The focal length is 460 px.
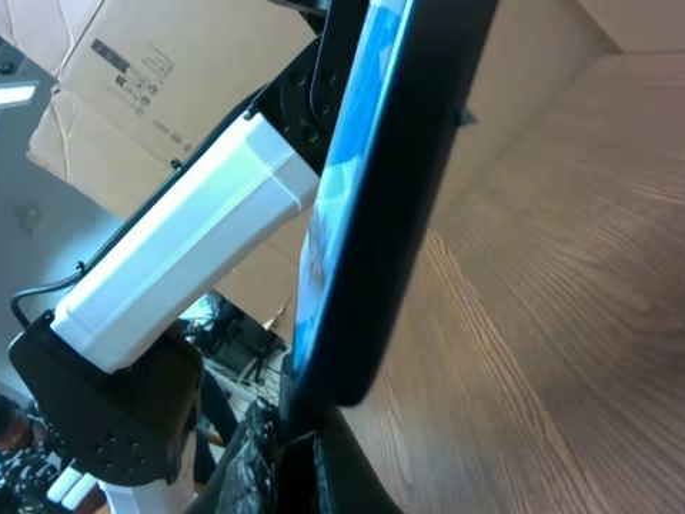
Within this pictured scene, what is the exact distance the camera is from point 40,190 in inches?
159.94

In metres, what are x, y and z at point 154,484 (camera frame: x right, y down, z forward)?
(-0.126, 0.153, 0.302)

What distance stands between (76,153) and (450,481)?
0.842 meters

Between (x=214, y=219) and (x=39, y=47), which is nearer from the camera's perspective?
(x=214, y=219)

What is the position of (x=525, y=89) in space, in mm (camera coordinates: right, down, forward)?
(306, -281, 796)

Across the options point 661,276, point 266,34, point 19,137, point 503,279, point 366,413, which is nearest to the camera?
point 661,276

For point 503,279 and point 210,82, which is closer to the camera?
point 503,279

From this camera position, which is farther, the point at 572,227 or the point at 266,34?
the point at 266,34

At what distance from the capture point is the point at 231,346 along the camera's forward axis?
4.461 m

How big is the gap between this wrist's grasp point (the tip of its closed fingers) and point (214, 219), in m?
0.163

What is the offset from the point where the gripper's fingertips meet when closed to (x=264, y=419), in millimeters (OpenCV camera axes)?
(-6, -6, -15)

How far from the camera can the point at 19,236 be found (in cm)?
417.4

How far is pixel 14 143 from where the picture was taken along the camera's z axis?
3.905 meters

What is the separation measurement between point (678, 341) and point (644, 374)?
0.112ft

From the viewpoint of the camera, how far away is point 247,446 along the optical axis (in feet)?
0.227

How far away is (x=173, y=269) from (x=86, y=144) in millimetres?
749

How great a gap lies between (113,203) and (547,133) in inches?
31.24

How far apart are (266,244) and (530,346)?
1.776 ft

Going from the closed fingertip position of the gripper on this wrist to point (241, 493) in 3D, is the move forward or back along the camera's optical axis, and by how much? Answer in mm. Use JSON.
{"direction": "back", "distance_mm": 37}

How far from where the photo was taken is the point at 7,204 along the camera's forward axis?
4.077 meters

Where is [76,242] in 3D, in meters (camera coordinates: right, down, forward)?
(-2.541, -0.142, 4.227)

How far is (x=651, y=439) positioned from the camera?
13.13 inches

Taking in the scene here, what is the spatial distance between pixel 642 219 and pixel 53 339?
51.5 centimetres

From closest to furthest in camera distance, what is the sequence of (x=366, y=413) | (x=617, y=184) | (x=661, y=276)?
(x=661, y=276) < (x=617, y=184) < (x=366, y=413)

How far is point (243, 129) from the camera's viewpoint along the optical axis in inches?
8.62

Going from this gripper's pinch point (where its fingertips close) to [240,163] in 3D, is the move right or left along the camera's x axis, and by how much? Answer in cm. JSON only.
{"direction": "left", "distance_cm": 4.3}

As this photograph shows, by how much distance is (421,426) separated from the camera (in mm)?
538
